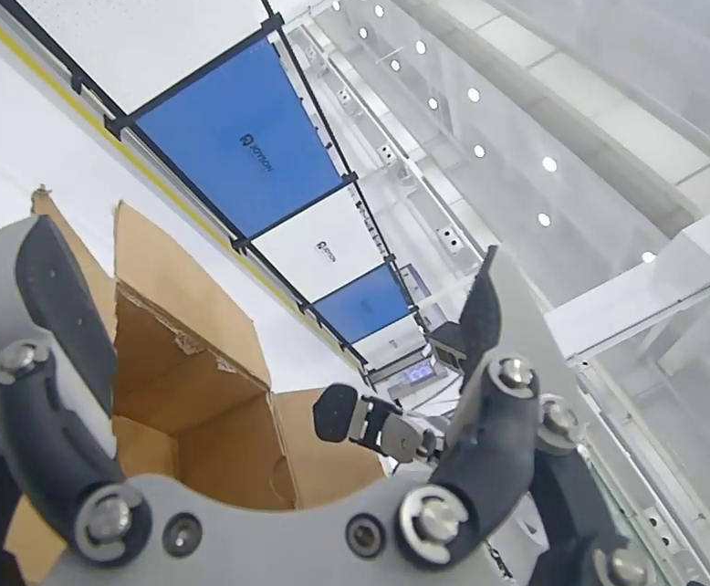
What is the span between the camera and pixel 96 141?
196.8 cm

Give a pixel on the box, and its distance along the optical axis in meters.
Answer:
(190, 350), 0.488 meters

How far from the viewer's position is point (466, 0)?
740.7cm

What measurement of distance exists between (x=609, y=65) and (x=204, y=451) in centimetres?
808.7

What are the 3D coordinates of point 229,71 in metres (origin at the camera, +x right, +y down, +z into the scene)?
(-0.699, -1.266, 2.277)

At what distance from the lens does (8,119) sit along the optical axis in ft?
4.548

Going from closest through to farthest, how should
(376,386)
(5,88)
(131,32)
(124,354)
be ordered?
(124,354) → (5,88) → (131,32) → (376,386)

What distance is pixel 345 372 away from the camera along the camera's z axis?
17.164ft

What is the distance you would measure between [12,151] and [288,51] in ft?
5.327

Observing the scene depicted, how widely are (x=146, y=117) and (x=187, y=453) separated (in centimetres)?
230.0

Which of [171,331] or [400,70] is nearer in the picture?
[171,331]

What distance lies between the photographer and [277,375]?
3.090 m

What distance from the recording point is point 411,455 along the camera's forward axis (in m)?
0.434

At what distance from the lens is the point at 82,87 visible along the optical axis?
6.568 ft

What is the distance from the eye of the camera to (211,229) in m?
3.082

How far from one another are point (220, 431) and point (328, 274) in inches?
146.46

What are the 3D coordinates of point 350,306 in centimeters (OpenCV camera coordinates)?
(-4.6, 13.8, 497.2)

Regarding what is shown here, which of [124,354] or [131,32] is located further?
[131,32]
